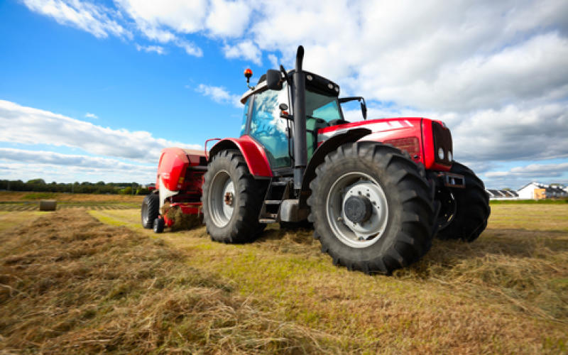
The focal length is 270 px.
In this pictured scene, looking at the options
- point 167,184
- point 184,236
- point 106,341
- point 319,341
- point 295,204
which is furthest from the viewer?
point 167,184

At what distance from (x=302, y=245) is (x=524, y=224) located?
195 inches

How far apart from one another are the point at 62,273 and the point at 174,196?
409 cm

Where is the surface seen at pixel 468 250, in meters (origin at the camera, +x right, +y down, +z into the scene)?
(1.76, 0.69, 2.58)

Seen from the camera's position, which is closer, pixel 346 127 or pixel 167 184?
pixel 346 127

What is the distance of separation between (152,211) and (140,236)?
2783 mm

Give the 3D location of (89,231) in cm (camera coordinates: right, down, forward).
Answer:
(-243, 67, 338)

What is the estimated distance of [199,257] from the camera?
277cm

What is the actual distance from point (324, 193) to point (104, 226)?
11.0ft

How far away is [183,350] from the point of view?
1.01 m

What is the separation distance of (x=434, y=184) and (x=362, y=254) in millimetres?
847

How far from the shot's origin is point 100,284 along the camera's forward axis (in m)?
1.66

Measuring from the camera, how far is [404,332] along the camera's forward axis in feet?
4.28

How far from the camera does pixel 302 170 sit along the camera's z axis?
3.26m

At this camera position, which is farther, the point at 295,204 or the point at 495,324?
the point at 295,204

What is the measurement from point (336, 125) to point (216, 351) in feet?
10.1

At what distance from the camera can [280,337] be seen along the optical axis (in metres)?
1.13

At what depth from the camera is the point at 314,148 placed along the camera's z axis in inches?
140

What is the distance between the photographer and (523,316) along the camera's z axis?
1442 millimetres

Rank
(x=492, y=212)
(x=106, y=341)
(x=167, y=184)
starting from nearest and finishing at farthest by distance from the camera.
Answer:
(x=106, y=341) → (x=167, y=184) → (x=492, y=212)

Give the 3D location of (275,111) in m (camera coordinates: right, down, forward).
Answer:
(-0.13, -0.94, 3.89)

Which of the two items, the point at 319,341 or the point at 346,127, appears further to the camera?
the point at 346,127

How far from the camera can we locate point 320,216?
261cm
